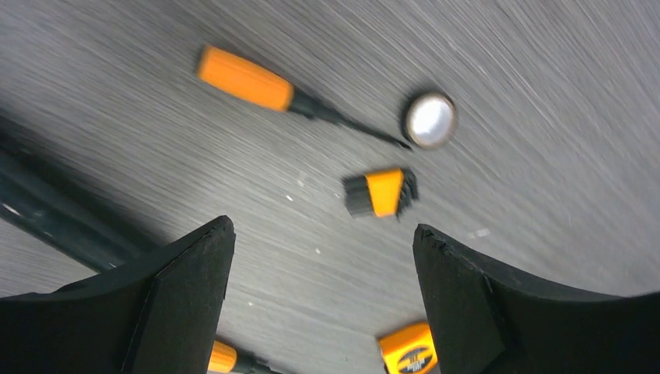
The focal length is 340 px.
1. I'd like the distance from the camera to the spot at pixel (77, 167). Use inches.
8.2 in
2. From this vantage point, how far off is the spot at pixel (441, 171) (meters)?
0.280 m
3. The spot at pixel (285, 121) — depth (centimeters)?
23.0 cm
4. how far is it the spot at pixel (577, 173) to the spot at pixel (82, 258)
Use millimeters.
411 mm
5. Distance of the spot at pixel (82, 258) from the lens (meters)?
0.197 m
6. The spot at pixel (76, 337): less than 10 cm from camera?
Yes
